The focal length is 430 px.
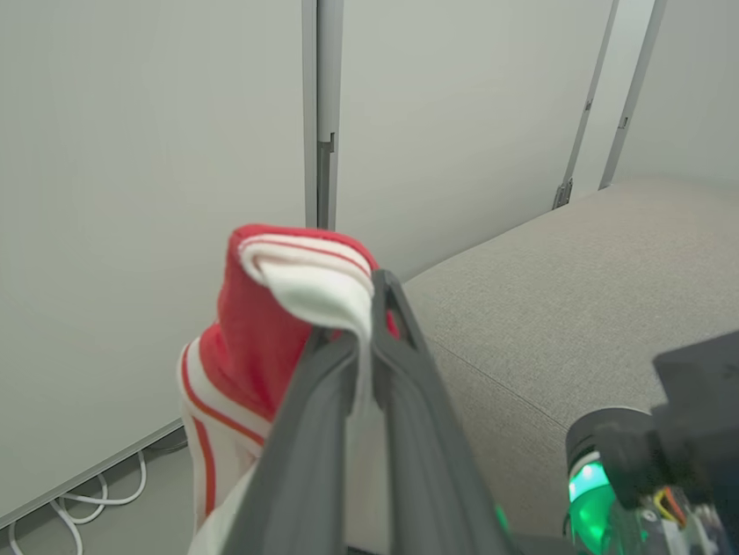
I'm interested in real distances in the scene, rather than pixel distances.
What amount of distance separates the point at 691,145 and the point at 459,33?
2.607ft

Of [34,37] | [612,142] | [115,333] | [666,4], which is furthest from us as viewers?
[612,142]

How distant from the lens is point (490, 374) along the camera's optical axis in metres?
0.475

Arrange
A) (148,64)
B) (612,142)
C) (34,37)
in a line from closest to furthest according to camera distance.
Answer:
(34,37), (148,64), (612,142)

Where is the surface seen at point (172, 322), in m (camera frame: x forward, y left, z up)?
(0.635, 0.289, -0.065)

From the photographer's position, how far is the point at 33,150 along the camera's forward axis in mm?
435

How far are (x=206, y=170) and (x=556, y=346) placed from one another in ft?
1.620

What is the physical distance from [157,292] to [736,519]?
63.9 centimetres

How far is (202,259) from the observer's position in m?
0.629

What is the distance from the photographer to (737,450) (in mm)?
66

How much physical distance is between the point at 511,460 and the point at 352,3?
0.656 metres

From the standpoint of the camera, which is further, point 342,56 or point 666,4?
point 666,4

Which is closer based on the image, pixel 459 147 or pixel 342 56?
pixel 342 56

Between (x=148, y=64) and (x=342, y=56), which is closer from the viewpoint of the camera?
(x=148, y=64)

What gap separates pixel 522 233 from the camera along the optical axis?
0.758 metres

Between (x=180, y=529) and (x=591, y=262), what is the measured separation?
727mm

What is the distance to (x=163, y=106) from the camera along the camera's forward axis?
507mm

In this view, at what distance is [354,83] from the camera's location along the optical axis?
0.693m

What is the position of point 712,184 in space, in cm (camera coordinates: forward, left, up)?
(110.0, -91.4, 24.8)

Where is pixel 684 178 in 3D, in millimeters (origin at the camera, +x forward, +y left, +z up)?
(1154, -876, 274)

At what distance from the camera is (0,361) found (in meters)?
0.494

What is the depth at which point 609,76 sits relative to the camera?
1253 mm

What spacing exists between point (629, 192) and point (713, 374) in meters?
1.051
